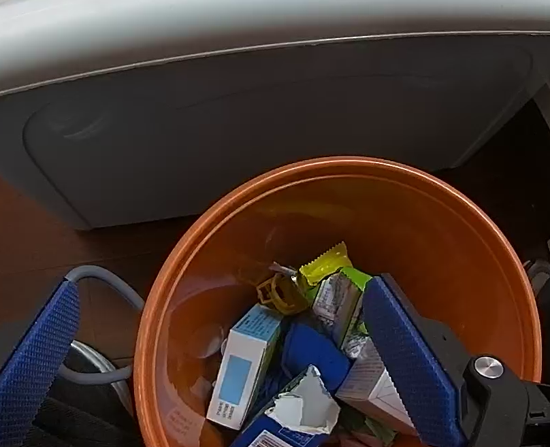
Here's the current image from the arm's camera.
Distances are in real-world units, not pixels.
- Please determine how far apart point (54, 86) and point (495, 365) are.
- The 3D distance between point (54, 86) and point (495, 365) comes to 9.9 inches.
- What's the depth to point (118, 213)?
- Point (118, 213) lies at roughly 17.9 inches from the camera.
- Of the two, point (536, 145) and point (96, 181), which is closest to the camera?
- Between point (536, 145) and point (96, 181), the one closer to the camera is point (96, 181).
- Point (54, 86) is how far from the camera?
- The camera is separated from point (54, 86) by 8.5 inches.
